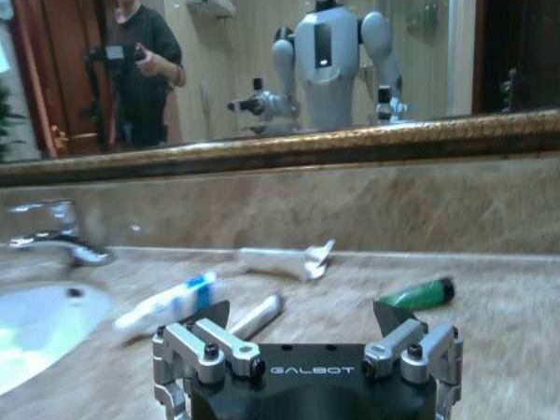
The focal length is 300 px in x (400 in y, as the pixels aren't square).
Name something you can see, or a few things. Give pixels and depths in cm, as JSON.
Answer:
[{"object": "blue-ended tube", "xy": [164, 303], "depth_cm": 44.2}, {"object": "slim packet", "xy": [259, 312], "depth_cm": 42.4}, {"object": "flat white packet", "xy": [282, 258], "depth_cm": 52.1}]

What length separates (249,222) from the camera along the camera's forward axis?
63.4 cm

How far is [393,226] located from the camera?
54.8cm

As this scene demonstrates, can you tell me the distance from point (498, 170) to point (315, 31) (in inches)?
36.53

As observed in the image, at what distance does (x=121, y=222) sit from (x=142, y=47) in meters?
0.782

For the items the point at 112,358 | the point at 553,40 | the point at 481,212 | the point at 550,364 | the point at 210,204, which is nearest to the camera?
the point at 550,364

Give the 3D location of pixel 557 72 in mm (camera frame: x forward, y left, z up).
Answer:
(919, -858, 319)

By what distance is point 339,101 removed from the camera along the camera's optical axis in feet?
4.196

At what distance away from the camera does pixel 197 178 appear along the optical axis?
651 millimetres

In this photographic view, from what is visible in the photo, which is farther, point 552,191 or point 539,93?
point 539,93

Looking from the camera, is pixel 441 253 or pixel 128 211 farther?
pixel 128 211

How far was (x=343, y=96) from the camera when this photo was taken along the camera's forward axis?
1276 millimetres

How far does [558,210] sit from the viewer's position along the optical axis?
18.34 inches

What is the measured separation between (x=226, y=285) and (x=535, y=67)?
121.8 cm

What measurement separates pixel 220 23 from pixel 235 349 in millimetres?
2729

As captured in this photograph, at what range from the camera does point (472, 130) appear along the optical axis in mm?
468

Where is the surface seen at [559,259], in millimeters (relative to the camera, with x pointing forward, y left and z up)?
(471, -443, -59)

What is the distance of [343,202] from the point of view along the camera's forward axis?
568 millimetres
